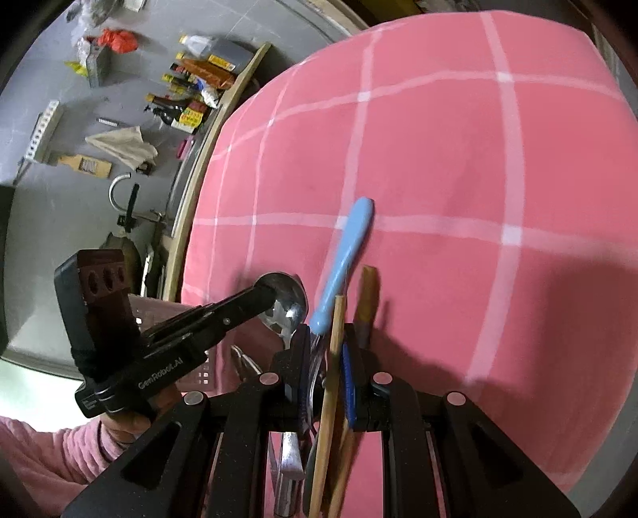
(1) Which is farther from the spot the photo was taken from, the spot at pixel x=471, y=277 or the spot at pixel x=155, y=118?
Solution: The spot at pixel x=155, y=118
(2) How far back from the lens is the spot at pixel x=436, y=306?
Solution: About 3.7 inches
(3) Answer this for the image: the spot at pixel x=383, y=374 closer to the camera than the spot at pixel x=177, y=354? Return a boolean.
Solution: True
